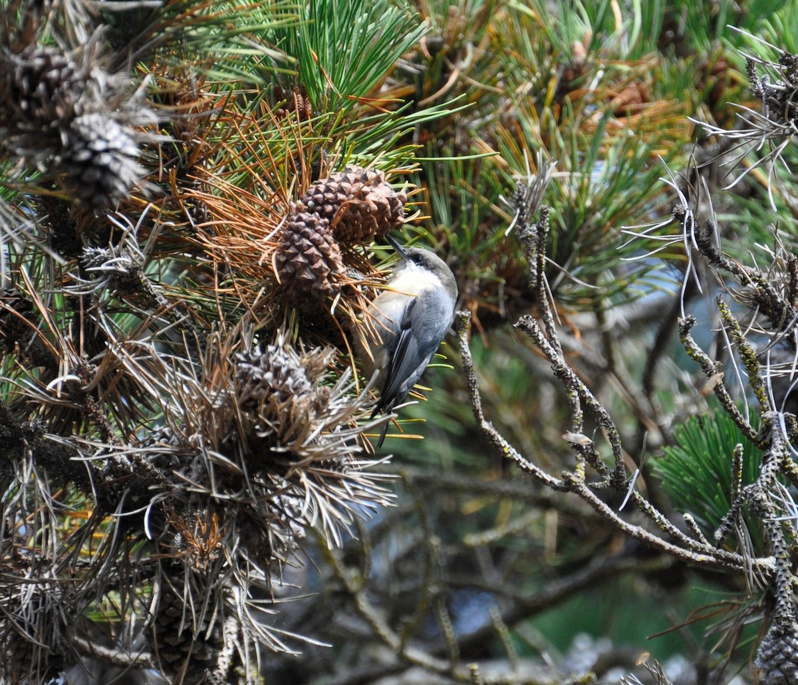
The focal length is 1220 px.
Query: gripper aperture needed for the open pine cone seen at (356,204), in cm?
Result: Approximately 4.3 centimetres.
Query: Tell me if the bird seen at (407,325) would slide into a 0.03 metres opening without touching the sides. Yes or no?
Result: No.
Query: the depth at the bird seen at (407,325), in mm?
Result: Approximately 690 millimetres.
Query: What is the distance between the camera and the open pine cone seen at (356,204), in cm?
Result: Approximately 50.6 centimetres.
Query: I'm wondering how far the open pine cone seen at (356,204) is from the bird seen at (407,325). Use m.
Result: Approximately 0.192 metres.
